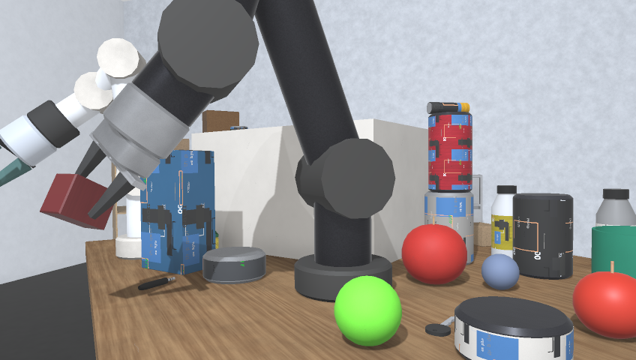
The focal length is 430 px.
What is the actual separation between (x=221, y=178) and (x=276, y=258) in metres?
0.194

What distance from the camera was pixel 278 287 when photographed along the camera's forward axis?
0.540m

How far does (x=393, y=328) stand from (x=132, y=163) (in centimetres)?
27.9

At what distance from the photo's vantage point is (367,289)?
34.7 centimetres

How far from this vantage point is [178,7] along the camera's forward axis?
38.8cm

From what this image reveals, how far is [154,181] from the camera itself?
634 millimetres

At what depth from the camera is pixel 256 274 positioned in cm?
57.0

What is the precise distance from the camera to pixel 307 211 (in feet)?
2.278

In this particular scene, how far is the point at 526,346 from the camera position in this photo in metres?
0.298

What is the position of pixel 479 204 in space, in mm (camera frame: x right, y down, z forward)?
(857, 129, 2284)

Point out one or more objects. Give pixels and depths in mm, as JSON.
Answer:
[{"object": "can", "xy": [234, 265], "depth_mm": 553}, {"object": "ball", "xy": [367, 310], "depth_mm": 337}, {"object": "battery", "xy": [447, 107], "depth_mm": 667}, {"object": "key", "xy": [439, 328], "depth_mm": 390}]

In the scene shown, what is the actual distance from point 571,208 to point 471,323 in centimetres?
33.5

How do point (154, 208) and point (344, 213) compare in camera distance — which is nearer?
point (344, 213)

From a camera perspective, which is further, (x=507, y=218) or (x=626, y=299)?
(x=507, y=218)

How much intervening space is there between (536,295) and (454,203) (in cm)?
18.1

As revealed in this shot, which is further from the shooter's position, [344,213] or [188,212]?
[188,212]

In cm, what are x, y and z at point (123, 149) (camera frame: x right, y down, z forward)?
(-18.2, -2.8, 40.3)

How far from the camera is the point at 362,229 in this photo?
1.648ft
